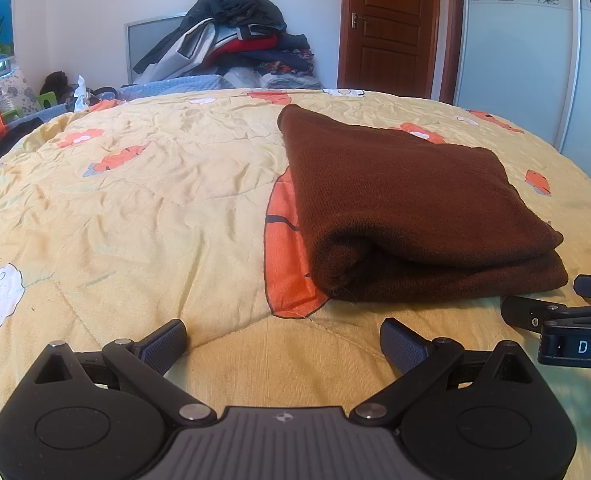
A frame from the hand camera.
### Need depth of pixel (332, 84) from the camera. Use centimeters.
approx. 223.8 cm

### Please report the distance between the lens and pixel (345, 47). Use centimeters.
approx. 202.3 cm

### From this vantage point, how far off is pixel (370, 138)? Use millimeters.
approx. 292 mm

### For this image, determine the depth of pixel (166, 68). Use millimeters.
approx. 1504 mm

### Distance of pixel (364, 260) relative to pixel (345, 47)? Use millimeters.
approx. 2467 mm

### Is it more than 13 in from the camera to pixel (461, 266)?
no

